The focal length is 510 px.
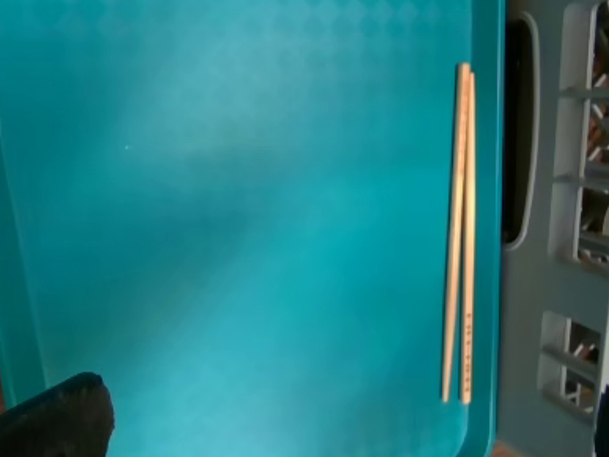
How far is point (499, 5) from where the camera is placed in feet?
1.026

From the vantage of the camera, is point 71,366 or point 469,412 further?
point 469,412

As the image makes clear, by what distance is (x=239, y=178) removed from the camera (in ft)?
0.978

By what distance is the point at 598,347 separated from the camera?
0.971 feet

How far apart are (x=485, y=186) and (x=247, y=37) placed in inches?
7.18

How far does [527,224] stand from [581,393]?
0.367ft

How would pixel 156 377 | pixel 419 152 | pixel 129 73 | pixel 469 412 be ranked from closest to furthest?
pixel 129 73 → pixel 156 377 → pixel 419 152 → pixel 469 412

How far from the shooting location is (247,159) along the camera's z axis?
11.70 inches

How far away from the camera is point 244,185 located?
0.984ft

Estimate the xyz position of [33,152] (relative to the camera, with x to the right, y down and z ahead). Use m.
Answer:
(-0.133, -0.038, 0.266)

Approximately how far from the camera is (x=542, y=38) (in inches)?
11.95

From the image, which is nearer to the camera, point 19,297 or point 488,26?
point 19,297

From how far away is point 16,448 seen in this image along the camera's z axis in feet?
0.244

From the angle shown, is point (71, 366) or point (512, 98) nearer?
point (71, 366)

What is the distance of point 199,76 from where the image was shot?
28.1 cm

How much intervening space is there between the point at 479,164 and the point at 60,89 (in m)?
0.253

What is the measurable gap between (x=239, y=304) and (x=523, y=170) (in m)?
0.203

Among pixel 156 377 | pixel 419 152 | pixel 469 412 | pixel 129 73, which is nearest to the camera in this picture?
pixel 129 73

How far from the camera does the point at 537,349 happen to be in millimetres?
334

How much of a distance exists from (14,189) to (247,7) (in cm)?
15.2

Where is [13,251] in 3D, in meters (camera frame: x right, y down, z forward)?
(-0.144, 0.011, 0.269)

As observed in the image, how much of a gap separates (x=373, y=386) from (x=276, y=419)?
0.070 meters

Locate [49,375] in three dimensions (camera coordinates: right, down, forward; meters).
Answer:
(-0.136, 0.079, 0.288)
